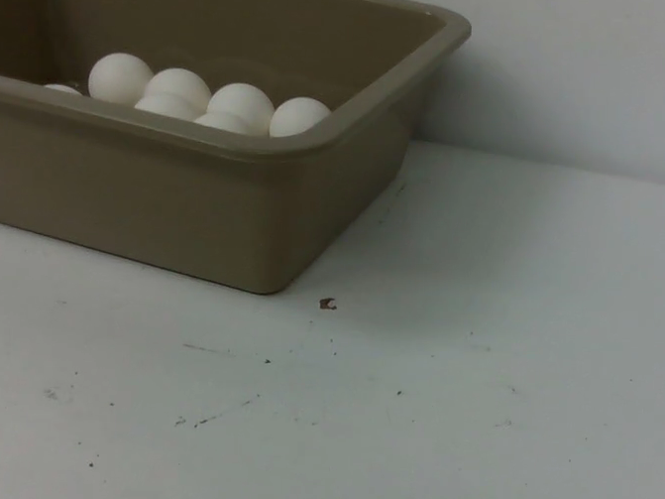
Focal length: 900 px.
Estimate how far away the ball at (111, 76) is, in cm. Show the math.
Real size: about 3.6 cm
Edges: (90, 73), (146, 83)
Apparent size = sqrt((146 - 90)^2 + (83 - 73)^2) = 57 px
Distance from the camera = focal length * real size / apparent size = 900 * 3.6 / 57 = 56.8 cm
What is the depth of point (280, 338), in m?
0.405
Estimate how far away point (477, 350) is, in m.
0.409
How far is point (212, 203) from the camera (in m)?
0.394
